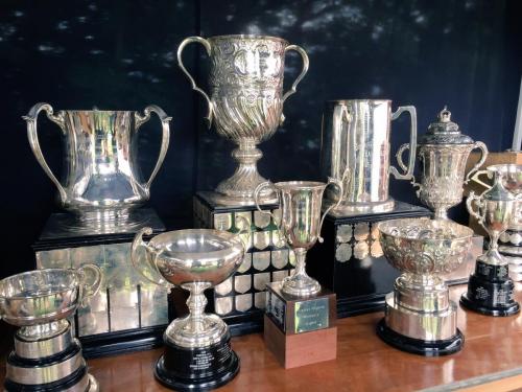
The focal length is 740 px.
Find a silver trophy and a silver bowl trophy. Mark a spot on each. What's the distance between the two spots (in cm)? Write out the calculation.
Silver trophy: at (244, 100), depth ≈ 140.5 cm
Silver bowl trophy: at (300, 287), depth ≈ 132.1 cm
Difference across the image ≈ 36.1 cm
Depth difference = 140.5 - 132.1 = 8.4 cm
Distance = √(difference across the image² + depth difference²) = √(36.1² + 8.4²) = 37.1 cm
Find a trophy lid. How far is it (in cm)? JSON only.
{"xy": [445, 132], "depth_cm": 156.2}
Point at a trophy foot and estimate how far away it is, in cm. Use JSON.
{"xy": [419, 343], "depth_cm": 135.0}
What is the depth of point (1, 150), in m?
1.513
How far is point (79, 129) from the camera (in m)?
1.335
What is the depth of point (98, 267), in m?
1.291
